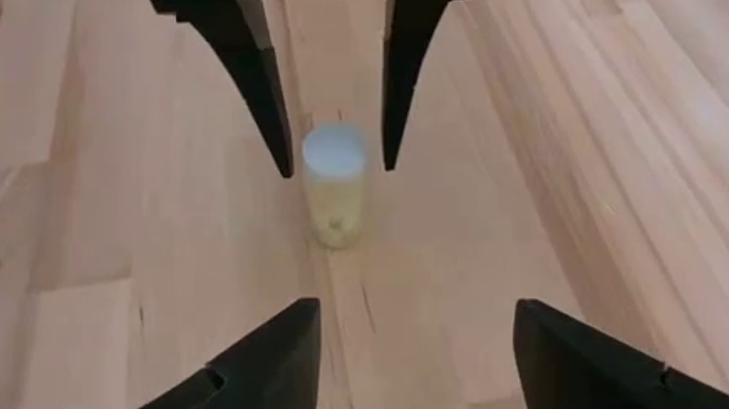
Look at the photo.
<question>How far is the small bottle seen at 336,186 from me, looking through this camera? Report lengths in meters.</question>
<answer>about 0.229 meters</answer>
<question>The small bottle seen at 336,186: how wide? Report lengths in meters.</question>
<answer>about 0.027 meters</answer>
